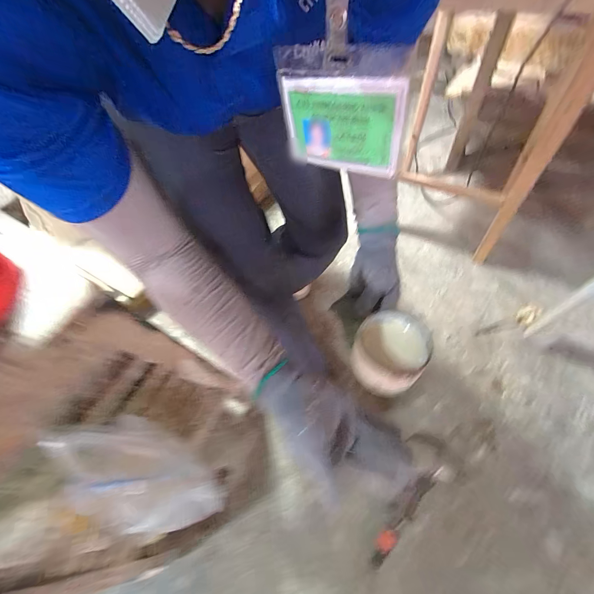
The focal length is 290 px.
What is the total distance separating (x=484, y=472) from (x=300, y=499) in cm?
41.0

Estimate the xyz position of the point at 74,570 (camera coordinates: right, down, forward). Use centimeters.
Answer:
(-30.3, 37.3, 39.1)

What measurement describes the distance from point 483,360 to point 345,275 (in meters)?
0.468

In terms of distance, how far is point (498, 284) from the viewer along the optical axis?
0.911 meters

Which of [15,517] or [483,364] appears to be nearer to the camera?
[15,517]

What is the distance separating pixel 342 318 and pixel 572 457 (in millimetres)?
677

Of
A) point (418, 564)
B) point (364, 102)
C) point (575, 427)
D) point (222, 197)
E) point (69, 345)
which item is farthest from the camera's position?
point (575, 427)

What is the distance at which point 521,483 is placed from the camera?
24.28 inches

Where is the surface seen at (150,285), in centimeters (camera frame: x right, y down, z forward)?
(-14.8, -1.2, 29.1)

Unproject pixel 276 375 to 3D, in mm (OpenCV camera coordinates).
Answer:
(-22, 83, 304)

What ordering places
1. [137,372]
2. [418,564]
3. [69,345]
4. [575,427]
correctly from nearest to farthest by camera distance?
[69,345] < [137,372] < [418,564] < [575,427]

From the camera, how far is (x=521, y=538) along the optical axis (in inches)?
22.12

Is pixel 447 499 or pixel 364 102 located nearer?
pixel 364 102

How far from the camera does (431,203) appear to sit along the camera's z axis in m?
1.120

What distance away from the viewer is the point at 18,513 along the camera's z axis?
0.300 m

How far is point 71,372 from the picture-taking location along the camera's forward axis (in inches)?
11.33

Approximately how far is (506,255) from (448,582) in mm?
967

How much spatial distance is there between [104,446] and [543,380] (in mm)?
931

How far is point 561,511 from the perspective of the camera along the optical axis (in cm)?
58.2

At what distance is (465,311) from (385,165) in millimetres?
797

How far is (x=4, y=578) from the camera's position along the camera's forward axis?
1.011ft

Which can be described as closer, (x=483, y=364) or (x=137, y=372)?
(x=137, y=372)

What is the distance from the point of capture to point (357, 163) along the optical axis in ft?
0.770
